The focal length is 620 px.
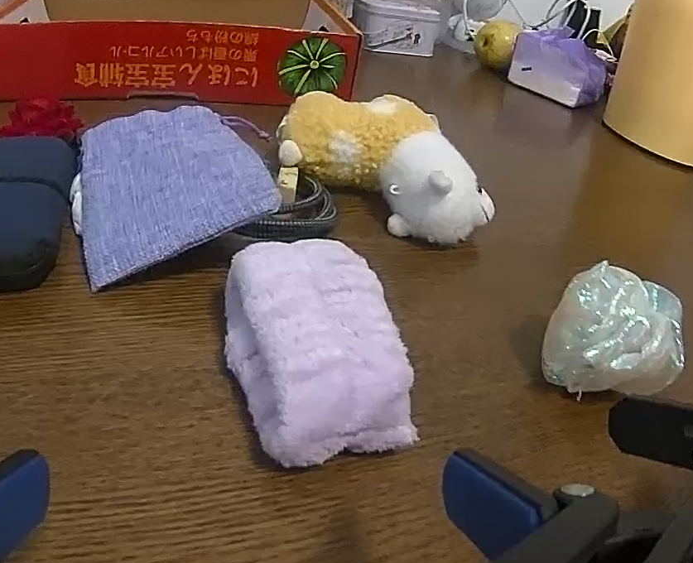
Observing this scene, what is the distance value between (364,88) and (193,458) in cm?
48.3

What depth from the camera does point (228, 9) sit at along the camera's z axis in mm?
657

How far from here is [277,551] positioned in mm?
183

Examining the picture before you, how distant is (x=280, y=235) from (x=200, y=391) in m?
0.112

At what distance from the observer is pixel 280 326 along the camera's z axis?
21.8 centimetres

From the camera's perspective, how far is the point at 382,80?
64.6cm

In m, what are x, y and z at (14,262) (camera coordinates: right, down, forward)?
(-0.148, -0.010, 0.249)

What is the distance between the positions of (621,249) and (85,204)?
352mm

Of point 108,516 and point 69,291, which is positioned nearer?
point 108,516

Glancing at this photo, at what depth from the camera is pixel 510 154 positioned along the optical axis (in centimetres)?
52.1

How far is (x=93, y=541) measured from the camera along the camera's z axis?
17.0 centimetres

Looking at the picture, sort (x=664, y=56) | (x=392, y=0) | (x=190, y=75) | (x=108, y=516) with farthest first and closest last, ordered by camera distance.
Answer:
(x=392, y=0)
(x=664, y=56)
(x=190, y=75)
(x=108, y=516)

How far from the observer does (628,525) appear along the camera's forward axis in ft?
0.292

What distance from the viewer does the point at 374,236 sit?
356mm

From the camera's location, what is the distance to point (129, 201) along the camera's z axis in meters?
0.291

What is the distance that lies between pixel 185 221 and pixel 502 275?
181 mm

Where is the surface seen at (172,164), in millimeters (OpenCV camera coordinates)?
(-89, -62, 309)

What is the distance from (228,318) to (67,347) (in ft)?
0.230

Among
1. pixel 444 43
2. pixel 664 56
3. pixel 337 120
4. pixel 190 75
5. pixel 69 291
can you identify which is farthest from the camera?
pixel 444 43

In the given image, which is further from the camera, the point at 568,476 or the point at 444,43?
the point at 444,43

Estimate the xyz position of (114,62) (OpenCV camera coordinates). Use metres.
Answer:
(-0.185, -0.183, 0.459)

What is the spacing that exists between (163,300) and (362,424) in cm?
12.1
